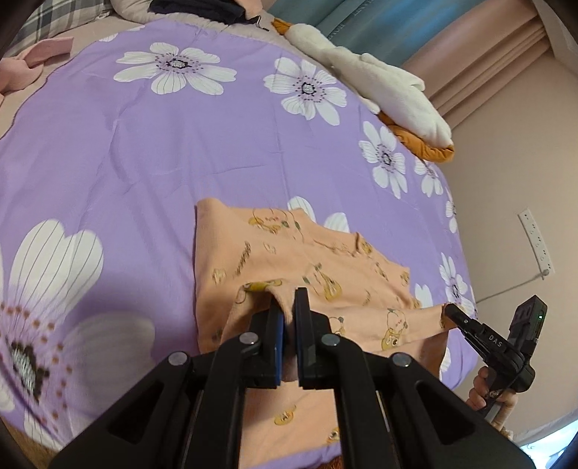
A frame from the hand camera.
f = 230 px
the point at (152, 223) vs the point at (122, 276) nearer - The point at (122, 276).
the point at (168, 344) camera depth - 139 millimetres.
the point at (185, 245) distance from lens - 187 millimetres.
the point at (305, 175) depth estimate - 350 millimetres.
